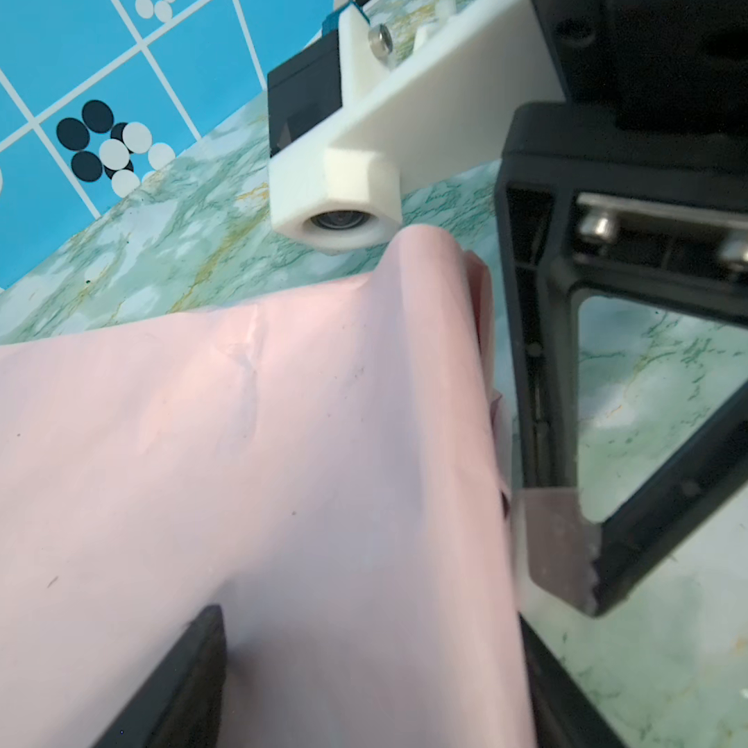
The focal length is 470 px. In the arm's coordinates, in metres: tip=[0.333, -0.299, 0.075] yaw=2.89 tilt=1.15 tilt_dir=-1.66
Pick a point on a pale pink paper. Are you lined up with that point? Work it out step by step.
Pale pink paper: at (247, 458)
Where the gripper would land, going straight down: (353, 633)
Error right in the image: about -0.026 m
Error up in the image: about 0.038 m
Image right, in the arm's axes = (cos(yaw), sin(yaw)) = (cos(2.89), sin(2.89)) = (-0.969, 0.249)
Image up, in the arm's axes = (-sin(yaw), cos(yaw)) = (-0.249, -0.969)
Move = error right * image right + error up * image up = -0.026 * (-0.969, 0.249) + 0.038 * (-0.249, -0.969) = (0.016, -0.043) m
Target = tip + move = (0.333, -0.299) + (0.016, -0.043) = (0.349, -0.342) m
Distance to move = sqrt(0.016^2 + (-0.043)^2) = 0.046 m
Lined up (within 0.02 m)? 0.046 >= 0.02, so no
